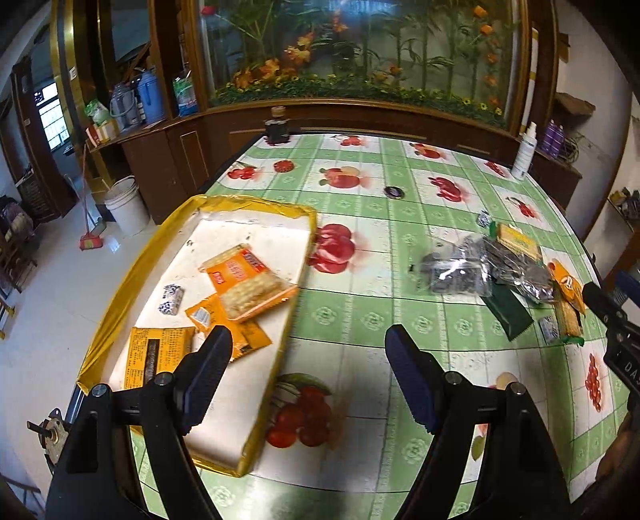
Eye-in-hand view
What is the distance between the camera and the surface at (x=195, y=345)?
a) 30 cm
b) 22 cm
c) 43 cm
b

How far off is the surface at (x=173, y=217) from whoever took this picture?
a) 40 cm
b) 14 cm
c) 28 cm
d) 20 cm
c

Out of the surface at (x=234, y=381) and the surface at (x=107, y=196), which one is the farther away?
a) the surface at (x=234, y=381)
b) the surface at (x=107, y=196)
b

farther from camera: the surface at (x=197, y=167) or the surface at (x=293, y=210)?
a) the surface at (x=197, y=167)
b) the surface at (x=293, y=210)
a

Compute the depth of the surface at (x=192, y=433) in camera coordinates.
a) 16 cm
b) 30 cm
a

